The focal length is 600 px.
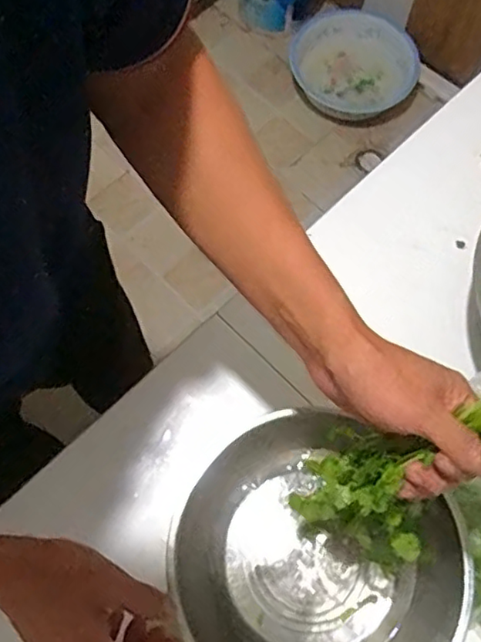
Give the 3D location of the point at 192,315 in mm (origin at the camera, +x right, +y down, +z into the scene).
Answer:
(-119, -15, 1492)

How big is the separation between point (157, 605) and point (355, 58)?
1623 mm

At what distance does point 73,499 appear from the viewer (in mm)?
617

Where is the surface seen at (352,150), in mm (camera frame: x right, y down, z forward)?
(313, -477, 1673)

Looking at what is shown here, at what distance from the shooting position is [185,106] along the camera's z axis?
390 millimetres

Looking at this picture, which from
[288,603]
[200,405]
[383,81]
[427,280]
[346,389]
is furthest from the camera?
[383,81]

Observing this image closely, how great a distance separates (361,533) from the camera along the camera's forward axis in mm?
492

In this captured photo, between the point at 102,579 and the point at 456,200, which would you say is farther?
the point at 456,200

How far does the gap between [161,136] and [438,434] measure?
0.860 ft

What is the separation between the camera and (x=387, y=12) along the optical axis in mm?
1635

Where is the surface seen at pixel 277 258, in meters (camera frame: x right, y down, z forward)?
(0.025, -0.041, 0.399)

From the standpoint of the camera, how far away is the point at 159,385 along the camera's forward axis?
2.161 feet

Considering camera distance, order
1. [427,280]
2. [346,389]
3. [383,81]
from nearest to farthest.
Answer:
1. [346,389]
2. [427,280]
3. [383,81]

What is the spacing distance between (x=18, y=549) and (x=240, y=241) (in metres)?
0.260

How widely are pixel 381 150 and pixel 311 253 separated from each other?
1.355 meters

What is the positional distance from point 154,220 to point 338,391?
4.048 ft

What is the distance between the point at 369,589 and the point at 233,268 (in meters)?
0.366

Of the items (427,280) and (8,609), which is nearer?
(8,609)

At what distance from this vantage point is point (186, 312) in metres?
1.491

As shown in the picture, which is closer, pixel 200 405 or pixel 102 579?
pixel 102 579

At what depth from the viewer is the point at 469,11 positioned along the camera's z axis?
1.501 m

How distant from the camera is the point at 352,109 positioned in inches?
64.84

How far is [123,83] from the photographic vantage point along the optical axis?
0.401m
